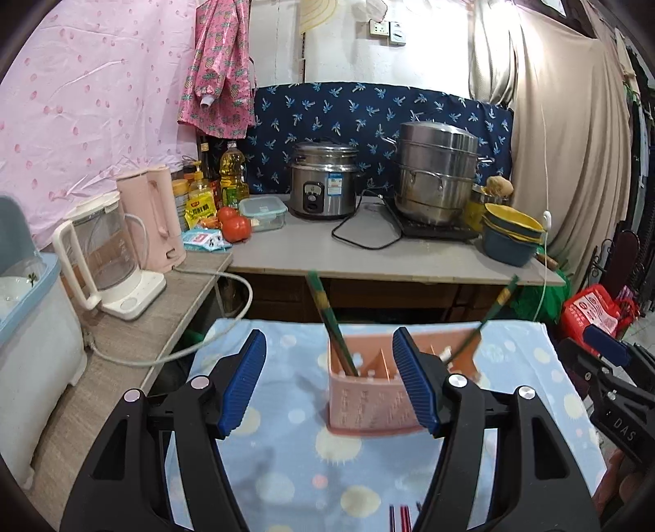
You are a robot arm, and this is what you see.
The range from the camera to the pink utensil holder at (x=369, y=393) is 228 mm.
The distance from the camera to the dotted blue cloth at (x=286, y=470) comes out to 236 mm.
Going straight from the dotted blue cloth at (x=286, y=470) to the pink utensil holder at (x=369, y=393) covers 160 mm.
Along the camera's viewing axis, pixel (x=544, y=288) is 571 mm out.
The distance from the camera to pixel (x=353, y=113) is 898 mm.
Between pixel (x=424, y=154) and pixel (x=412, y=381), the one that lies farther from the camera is pixel (x=424, y=154).
